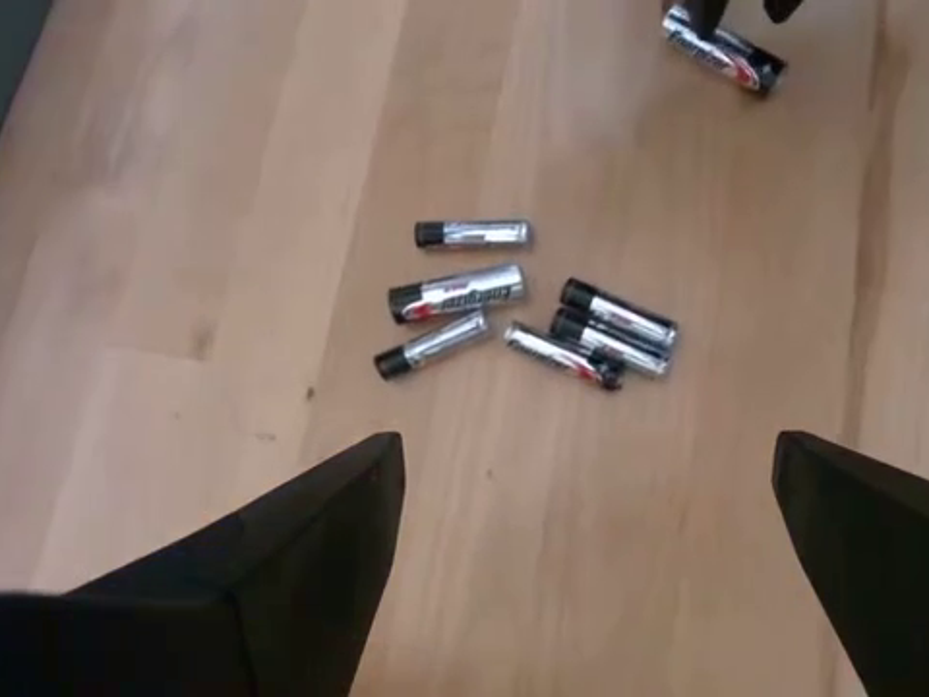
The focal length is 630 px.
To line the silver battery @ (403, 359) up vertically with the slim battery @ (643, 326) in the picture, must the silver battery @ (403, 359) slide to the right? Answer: Yes
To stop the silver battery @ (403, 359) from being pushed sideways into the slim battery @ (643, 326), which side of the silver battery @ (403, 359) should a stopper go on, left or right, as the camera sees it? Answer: Right
